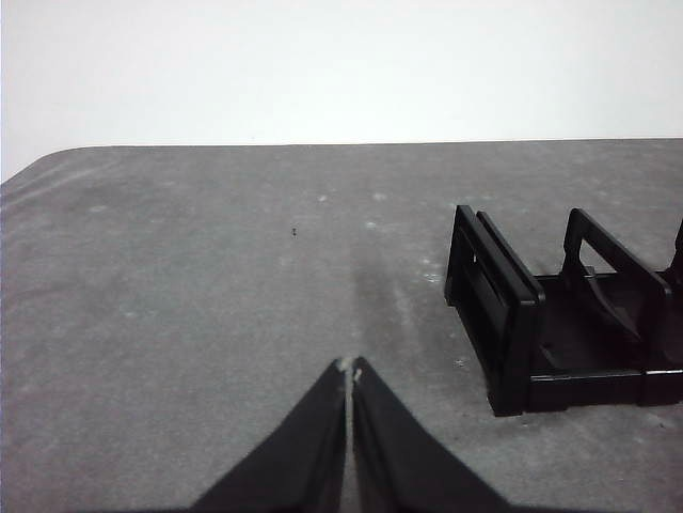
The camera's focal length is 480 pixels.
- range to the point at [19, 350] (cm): 32
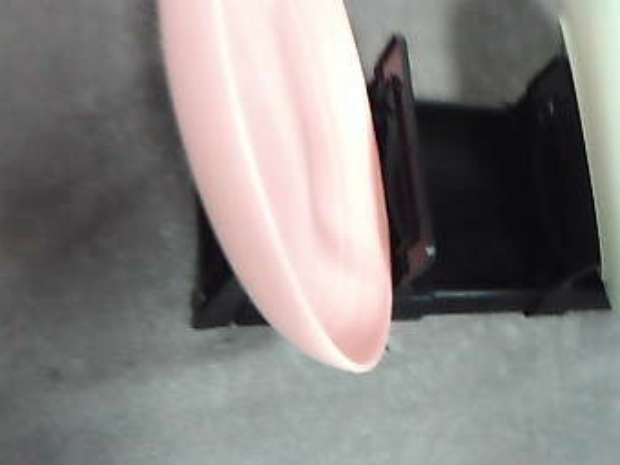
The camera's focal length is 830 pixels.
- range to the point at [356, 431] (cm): 37
